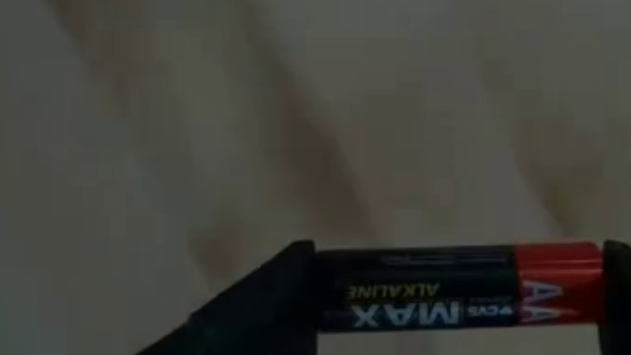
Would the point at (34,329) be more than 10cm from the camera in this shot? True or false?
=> True
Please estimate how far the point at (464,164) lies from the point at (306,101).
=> 4.6cm
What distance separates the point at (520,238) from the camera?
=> 15.9cm
